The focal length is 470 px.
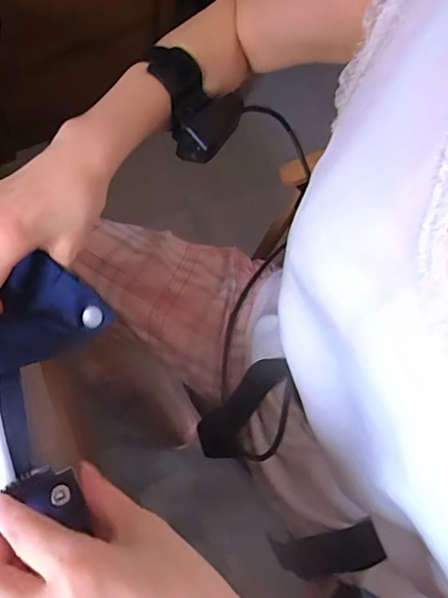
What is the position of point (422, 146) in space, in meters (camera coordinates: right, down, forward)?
(0.092, -0.075, 0.236)

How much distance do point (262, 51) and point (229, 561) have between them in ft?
2.20

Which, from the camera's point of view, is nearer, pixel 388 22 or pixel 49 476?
pixel 388 22

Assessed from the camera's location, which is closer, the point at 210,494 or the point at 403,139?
the point at 403,139

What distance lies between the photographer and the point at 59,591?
213 millimetres

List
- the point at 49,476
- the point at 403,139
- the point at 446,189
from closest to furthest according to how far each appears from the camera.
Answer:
the point at 446,189, the point at 403,139, the point at 49,476

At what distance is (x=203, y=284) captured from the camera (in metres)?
0.54

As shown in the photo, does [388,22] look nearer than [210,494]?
Yes

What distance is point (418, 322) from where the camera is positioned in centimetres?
25.3

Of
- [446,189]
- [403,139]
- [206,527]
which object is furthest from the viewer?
[206,527]

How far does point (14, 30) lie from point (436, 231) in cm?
89.2

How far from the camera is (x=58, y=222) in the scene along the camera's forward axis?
0.30 metres

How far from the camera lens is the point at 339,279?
28.5 cm

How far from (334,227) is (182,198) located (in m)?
1.37

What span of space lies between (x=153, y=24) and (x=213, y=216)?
80.2 centimetres

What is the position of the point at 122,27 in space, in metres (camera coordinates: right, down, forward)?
(-0.207, -0.556, 0.869)

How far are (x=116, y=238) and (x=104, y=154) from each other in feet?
0.69

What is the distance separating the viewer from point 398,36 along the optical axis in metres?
0.24

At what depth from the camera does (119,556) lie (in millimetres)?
232

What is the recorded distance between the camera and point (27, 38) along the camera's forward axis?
0.80 meters

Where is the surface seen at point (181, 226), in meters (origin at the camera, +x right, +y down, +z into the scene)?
(-0.160, -0.266, 1.630)

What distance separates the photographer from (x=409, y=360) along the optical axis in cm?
26.3

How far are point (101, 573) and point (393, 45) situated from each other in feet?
0.96
